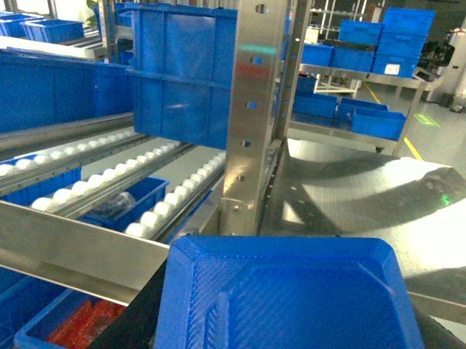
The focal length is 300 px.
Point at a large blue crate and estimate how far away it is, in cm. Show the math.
Position in the image: (238, 292)
Edges: (162, 292), (406, 292)
Apparent span = 406 - 162 = 244 px
Real span ≈ 5.7 cm
Distance from the camera = focal length · real span / apparent span = 300 · 5.7 / 244 = 7.0 cm
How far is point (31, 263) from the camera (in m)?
0.369
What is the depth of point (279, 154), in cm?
89.3
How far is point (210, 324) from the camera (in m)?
0.063
